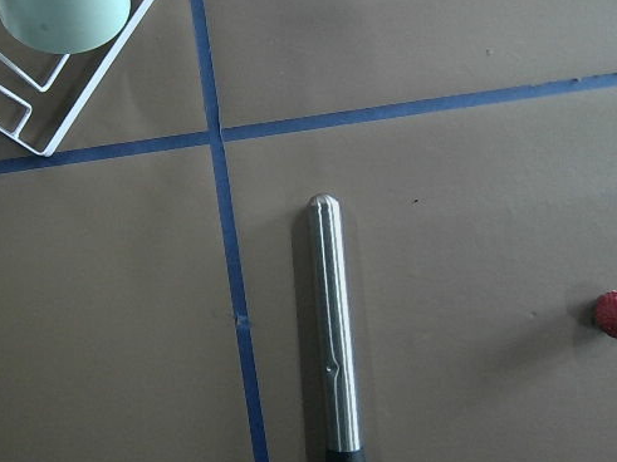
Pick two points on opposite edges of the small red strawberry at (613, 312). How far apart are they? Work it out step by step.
True size ~ 3.2 cm
Edge pixels: (613, 290), (613, 338)
Size in pixels = 338 - 290 = 48 px
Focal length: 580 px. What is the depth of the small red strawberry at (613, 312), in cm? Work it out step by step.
Distance from the camera = focal length * true size / size in pixels = 580 * 3.2 / 48 = 38.7 cm
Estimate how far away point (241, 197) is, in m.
0.42
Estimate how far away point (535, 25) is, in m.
0.42
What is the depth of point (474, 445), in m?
0.41
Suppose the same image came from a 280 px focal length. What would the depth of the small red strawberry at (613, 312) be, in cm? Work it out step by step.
Distance from the camera = focal length * true size / size in pixels = 280 * 3.2 / 48 = 18.7 cm
